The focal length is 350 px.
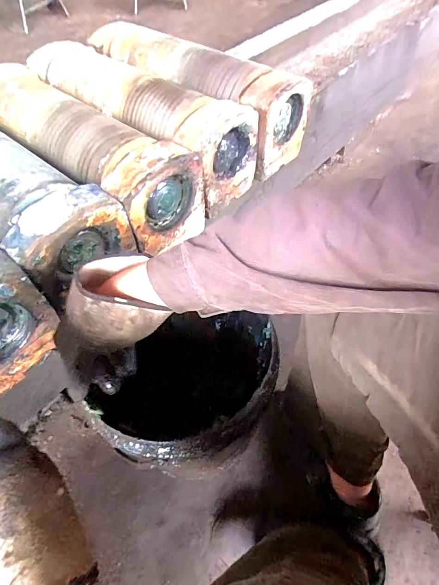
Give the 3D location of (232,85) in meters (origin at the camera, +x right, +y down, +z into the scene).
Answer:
(0.027, -0.421, 0.713)

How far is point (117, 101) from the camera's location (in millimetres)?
682

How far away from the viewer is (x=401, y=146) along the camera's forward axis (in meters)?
1.42

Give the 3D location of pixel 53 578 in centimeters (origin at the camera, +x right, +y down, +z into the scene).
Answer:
(-8.2, 14.2, 17.4)

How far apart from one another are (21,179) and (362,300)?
478mm

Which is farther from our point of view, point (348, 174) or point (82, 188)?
point (348, 174)

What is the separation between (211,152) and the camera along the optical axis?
0.60 m

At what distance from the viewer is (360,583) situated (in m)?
0.48

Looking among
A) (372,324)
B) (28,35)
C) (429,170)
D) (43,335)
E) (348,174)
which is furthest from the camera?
(28,35)

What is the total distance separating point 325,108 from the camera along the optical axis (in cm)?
106.8

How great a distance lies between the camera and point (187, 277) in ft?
1.16

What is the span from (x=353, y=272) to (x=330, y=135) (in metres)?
1.10

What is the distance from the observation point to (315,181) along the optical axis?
1306 millimetres

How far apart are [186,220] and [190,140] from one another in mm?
134

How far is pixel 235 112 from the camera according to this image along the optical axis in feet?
2.06

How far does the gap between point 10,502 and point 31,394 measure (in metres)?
0.62

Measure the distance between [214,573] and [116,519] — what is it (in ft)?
0.68

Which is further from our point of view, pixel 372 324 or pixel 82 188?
pixel 82 188

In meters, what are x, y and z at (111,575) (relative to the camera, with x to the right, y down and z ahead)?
(-0.192, 0.504, 0.627)

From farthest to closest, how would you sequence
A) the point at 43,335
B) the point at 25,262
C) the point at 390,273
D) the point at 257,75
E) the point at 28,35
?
the point at 28,35, the point at 257,75, the point at 43,335, the point at 25,262, the point at 390,273

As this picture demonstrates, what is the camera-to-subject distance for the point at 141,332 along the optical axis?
1.300 feet

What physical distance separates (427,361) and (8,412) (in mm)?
751

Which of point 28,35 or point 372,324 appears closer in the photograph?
point 372,324
